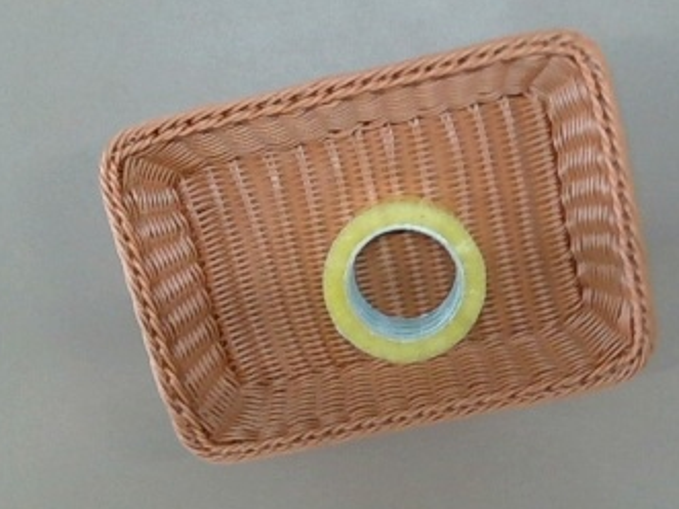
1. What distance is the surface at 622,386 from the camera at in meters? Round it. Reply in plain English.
The range from the camera to the surface at 622,386 is 0.60 metres.
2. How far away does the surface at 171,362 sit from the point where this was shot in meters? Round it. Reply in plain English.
From where the picture was taken, the surface at 171,362 is about 0.56 metres away.
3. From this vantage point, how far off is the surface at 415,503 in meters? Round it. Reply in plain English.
The camera sees the surface at 415,503 at a depth of 0.63 metres.
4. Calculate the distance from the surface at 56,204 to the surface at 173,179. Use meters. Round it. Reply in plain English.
The actual distance between the surface at 56,204 and the surface at 173,179 is close to 0.10 metres.
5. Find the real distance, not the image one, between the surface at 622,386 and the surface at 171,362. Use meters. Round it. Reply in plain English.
The surface at 171,362 lies at a distance from the surface at 622,386 of about 0.34 metres.
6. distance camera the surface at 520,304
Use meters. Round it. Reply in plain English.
The depth at the surface at 520,304 is 0.59 metres.
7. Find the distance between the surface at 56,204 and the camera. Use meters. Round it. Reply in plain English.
From the lens, the surface at 56,204 is about 0.61 metres away.
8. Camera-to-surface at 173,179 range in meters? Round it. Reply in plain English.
From the viewpoint of this photo, the surface at 173,179 is 0.59 metres away.
